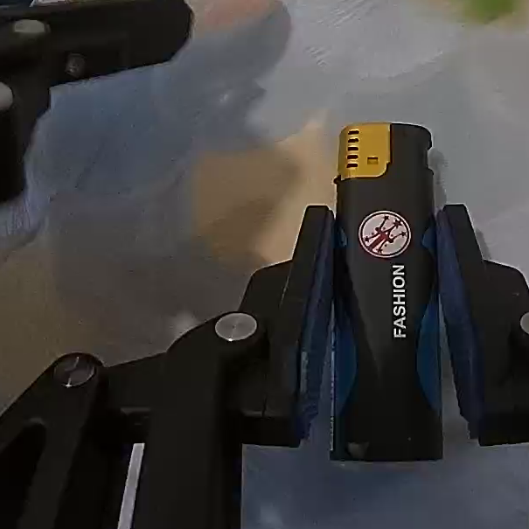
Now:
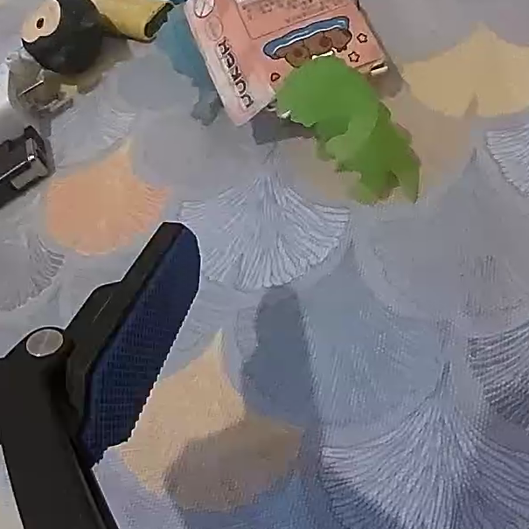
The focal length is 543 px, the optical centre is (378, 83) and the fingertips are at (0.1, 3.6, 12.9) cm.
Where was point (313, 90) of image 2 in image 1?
out of view
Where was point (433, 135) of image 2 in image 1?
out of view
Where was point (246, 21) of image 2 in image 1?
out of view
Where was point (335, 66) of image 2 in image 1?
out of view
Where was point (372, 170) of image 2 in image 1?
out of view
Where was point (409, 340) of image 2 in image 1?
[504, 143]
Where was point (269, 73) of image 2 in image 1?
out of view
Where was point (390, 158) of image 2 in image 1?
out of view
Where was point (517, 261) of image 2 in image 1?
out of view
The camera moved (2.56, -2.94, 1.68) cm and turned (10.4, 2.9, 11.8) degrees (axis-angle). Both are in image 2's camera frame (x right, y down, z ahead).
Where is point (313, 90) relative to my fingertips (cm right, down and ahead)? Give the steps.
In image 1: out of view, so can't triangulate
Depth ≈ 14.7 cm
Right of the camera = (x − centre x) × depth / focal length = (313 − 378) × 14.7 / 543 = -1.8 cm
Down from the camera = (y − centre y) × depth / focal length = (90 − 83) × 14.7 / 543 = 0.2 cm
Offset = (right, down, depth) − fingertips = (-1.8, 0.2, 14.7) − (0.1, 3.6, 12.9) = (-1.9, -3.4, 1.8) cm
Would closing now pinch that exact spot? no
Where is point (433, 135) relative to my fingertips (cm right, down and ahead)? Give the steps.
In image 1: out of view, so can't triangulate
Depth ≈ 17.3 cm
Right of the camera = (x − centre x) × depth / focal length = (433 − 378) × 17.3 / 543 = 1.8 cm
Down from the camera = (y − centre y) × depth / focal length = (135 − 83) × 17.3 / 543 = 1.7 cm
Offset = (right, down, depth) − fingertips = (1.8, 1.7, 17.3) − (0.1, 3.6, 12.9) = (1.7, -1.9, 4.4) cm
Would closing now pinch that exact spot? no
